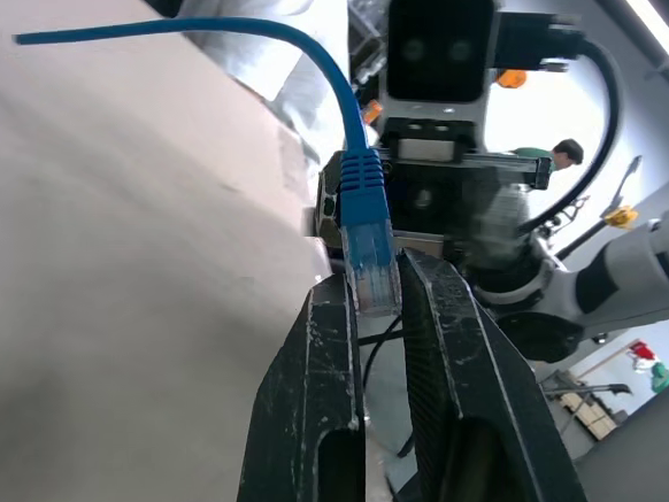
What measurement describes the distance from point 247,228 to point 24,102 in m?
0.149

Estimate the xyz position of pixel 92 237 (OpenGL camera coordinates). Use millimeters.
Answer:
(-107, 6, -199)

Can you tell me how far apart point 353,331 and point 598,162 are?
22.1cm

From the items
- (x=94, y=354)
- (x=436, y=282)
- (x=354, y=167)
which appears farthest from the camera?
(x=94, y=354)

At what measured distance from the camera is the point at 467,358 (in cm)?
6.3

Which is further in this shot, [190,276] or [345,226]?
[190,276]

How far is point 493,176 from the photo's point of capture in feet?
0.601

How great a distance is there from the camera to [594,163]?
238mm

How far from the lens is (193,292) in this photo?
0.225 meters

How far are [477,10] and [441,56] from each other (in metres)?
0.018

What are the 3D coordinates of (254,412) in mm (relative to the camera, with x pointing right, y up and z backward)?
(-11, -22, -62)

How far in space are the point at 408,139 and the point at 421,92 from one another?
18 mm

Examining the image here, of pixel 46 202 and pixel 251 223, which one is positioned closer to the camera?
pixel 46 202

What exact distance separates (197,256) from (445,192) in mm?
142

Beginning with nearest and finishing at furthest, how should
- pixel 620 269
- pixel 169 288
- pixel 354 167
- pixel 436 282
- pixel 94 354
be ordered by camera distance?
pixel 436 282 → pixel 354 167 → pixel 94 354 → pixel 169 288 → pixel 620 269

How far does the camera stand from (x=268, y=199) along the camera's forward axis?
1.310ft

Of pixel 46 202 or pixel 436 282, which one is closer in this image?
pixel 436 282

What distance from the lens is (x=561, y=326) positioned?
0.302 meters

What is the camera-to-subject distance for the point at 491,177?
0.183 m

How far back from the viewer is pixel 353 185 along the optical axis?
4.00 inches

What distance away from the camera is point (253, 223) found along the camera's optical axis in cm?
34.0

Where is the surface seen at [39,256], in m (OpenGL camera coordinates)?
(-0.112, -0.002, -0.170)

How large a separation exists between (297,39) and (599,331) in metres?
0.272
